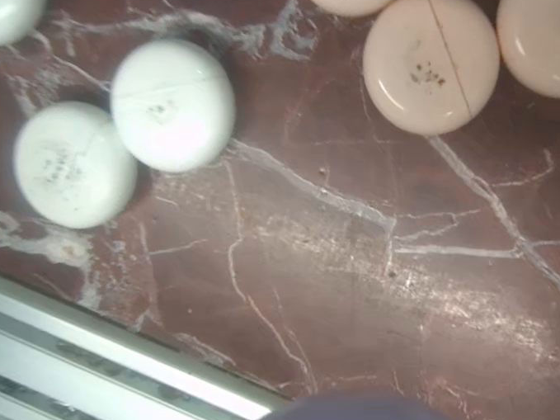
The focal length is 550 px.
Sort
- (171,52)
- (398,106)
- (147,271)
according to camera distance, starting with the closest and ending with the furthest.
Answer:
(398,106) → (171,52) → (147,271)

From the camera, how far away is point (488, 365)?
0.763 feet

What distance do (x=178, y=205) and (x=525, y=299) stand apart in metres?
0.15

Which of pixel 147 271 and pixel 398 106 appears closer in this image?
pixel 398 106

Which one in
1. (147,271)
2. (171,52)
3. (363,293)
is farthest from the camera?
(147,271)

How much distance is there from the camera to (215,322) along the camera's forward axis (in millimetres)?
262

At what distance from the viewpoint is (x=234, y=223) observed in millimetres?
248

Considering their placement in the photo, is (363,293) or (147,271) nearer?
(363,293)

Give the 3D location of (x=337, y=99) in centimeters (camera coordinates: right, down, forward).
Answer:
(2.5, -4.3, 22.3)

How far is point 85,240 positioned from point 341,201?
12.1 cm

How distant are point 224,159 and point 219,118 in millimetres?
25

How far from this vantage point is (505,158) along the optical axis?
21.1 cm

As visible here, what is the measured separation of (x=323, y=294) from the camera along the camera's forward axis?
0.803 feet

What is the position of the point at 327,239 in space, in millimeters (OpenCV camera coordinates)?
(22, 11, 238)

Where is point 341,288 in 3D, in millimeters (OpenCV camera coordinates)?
(28, 31, 242)

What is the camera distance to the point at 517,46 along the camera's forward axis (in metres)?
0.18

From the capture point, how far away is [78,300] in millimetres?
278

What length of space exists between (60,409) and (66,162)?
0.411 feet

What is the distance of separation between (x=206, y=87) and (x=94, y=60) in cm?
6.1

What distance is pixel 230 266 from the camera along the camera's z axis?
0.831ft

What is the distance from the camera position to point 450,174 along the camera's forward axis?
218 millimetres

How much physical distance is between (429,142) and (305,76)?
2.21 inches
